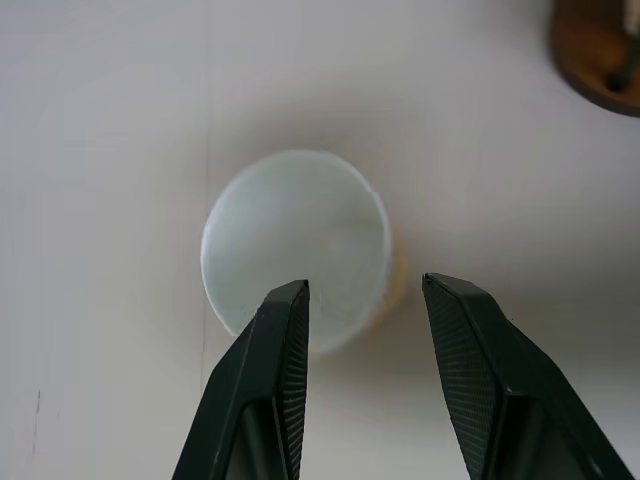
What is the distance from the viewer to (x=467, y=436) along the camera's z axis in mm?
74

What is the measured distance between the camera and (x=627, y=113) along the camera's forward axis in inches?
7.09

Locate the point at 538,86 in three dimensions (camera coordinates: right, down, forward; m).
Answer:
(0.110, -0.078, 0.196)

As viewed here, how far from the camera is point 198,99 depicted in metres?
0.281

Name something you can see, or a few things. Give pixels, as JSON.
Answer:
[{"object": "wire cup holder", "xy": [598, 45]}]

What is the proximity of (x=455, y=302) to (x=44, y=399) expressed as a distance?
363 mm

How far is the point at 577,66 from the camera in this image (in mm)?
186

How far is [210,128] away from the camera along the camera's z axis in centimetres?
27.4

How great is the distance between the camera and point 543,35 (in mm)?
196

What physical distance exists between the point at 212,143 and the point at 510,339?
246 mm

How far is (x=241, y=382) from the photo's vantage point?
65 millimetres

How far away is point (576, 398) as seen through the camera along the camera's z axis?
62mm

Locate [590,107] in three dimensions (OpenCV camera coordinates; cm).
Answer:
(13.0, -6.4, 18.7)
